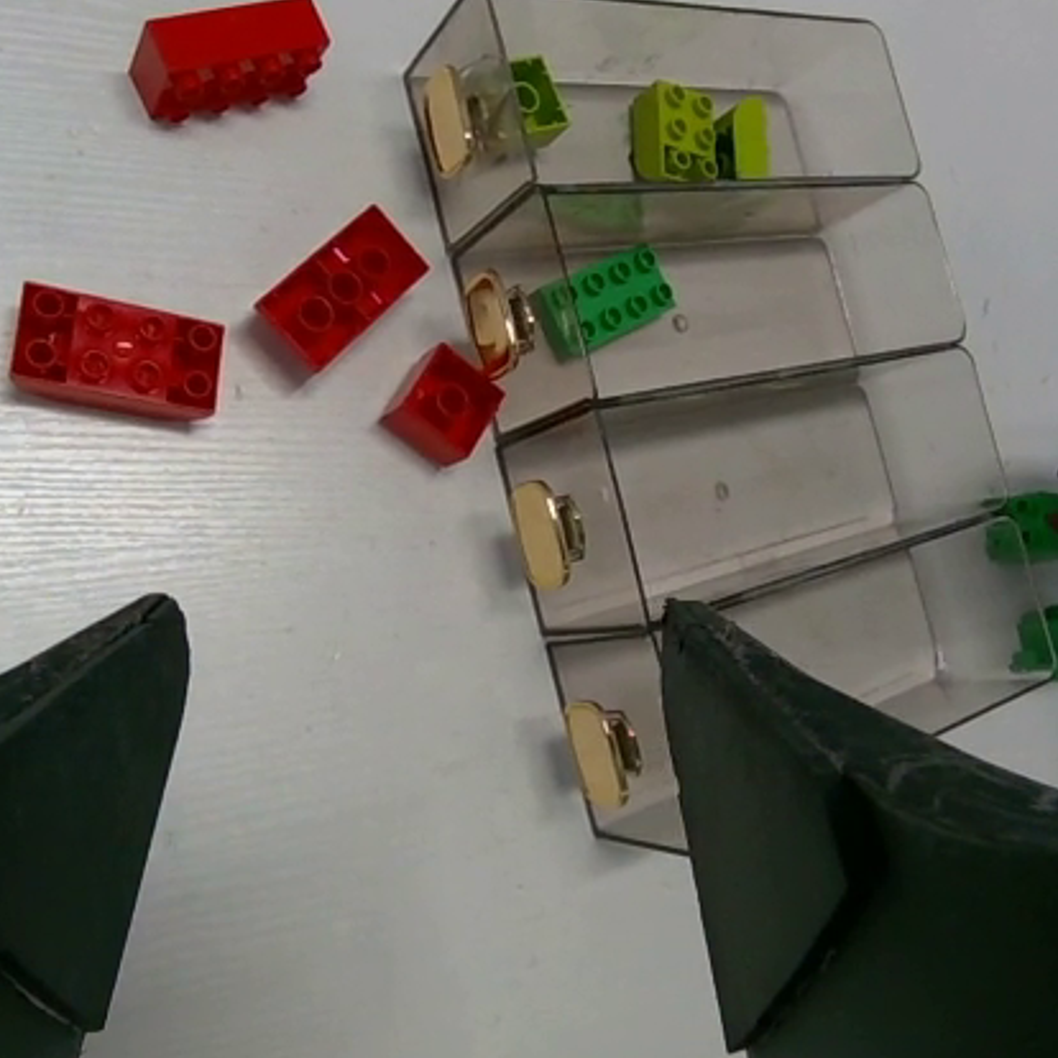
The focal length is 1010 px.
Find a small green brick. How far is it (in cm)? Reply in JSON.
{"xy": [670, 116], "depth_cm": 44.6}
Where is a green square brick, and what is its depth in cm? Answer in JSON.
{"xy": [619, 295], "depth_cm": 42.6}
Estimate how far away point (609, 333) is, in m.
0.42
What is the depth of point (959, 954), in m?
0.06
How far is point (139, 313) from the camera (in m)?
0.32
